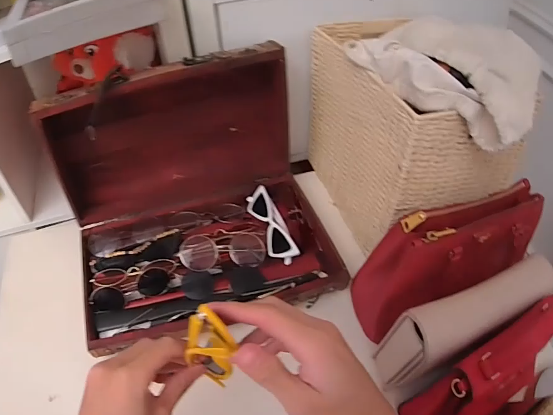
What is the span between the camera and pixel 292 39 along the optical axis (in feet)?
2.55

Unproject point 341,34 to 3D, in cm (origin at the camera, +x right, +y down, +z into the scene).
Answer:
(12.5, -28.7, 60.1)

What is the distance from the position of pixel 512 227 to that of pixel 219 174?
1.569 ft

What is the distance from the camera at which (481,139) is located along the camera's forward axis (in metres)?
0.43

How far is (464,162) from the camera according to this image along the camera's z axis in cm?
48.4

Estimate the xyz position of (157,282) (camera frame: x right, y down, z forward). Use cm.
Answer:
(-16.7, 10.8, 51.7)

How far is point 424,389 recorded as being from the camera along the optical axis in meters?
0.40

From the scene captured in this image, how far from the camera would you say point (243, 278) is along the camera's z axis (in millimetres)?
539

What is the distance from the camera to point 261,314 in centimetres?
24.9

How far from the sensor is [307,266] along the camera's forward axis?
56.6cm

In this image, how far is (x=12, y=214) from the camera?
0.60m

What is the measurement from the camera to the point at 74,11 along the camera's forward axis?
0.35 meters

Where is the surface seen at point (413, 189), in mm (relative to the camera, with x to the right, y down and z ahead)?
(188, -23, 495)

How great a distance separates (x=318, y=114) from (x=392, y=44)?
237 mm
